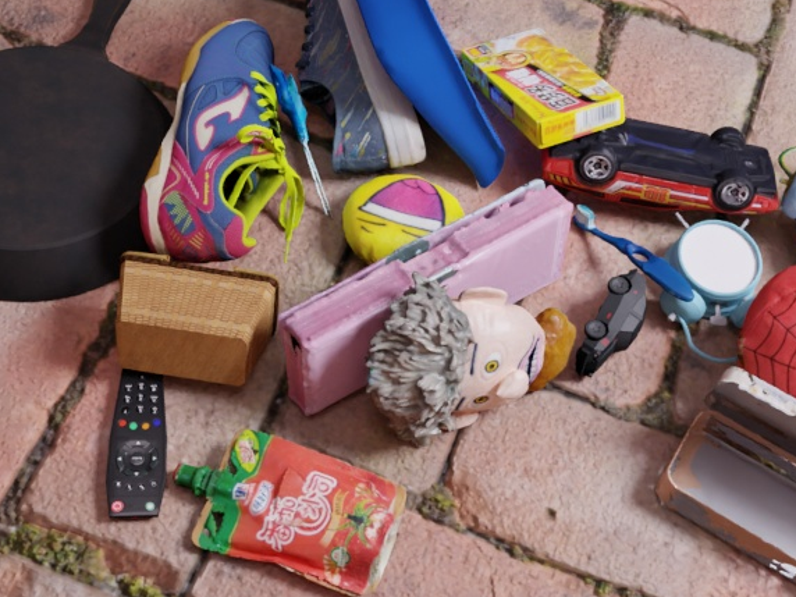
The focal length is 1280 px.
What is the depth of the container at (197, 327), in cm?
88.8
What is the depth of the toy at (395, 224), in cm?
97.4
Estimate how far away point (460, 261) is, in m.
0.891
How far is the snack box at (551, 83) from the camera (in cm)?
103.3
